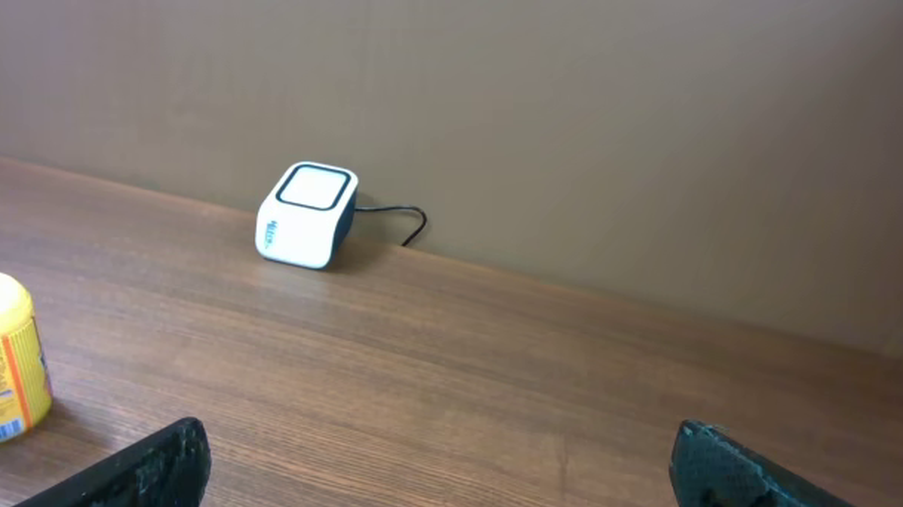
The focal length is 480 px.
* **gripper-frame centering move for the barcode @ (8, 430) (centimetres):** left 25.5 and down 13.4
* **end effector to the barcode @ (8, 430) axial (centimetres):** 14.1
